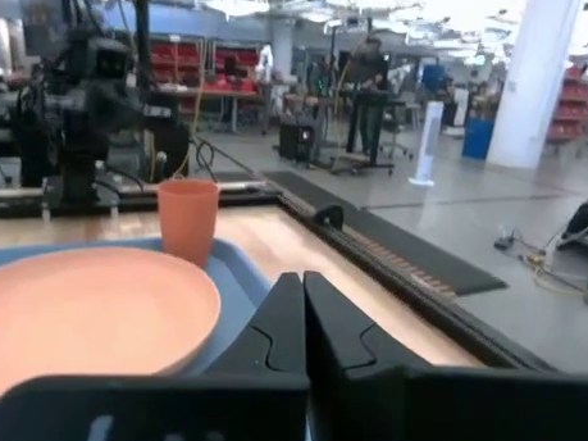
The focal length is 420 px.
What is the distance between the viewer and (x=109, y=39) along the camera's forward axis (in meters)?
0.545

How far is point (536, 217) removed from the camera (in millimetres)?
4152

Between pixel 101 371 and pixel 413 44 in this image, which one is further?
pixel 413 44

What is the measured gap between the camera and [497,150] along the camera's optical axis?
5.603 metres

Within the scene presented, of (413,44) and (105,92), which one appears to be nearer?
(105,92)

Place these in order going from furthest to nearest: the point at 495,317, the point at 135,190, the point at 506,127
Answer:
1. the point at 506,127
2. the point at 495,317
3. the point at 135,190

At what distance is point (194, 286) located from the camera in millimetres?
467

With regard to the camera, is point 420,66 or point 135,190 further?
point 420,66

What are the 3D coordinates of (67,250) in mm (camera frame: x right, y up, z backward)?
(-278, -37, -483)

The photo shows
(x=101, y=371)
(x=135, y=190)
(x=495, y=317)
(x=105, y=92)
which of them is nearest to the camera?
(x=101, y=371)

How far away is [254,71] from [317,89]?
87.5 centimetres

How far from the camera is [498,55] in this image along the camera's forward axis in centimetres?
596.3

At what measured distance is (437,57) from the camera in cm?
584.0

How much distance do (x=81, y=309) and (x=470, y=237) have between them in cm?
346.3

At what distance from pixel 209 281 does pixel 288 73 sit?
18.120 ft

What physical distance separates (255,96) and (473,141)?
3.033 meters

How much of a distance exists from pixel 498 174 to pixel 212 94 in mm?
3717

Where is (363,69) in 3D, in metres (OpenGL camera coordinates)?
(0.780, 1.733, -4.897)

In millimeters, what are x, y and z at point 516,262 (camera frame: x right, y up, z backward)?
(1575, -298, -3128)

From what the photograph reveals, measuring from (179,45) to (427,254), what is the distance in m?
3.830

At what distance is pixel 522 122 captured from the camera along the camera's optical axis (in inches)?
211.08

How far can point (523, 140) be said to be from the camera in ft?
17.759

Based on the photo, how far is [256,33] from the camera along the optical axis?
5.507 metres
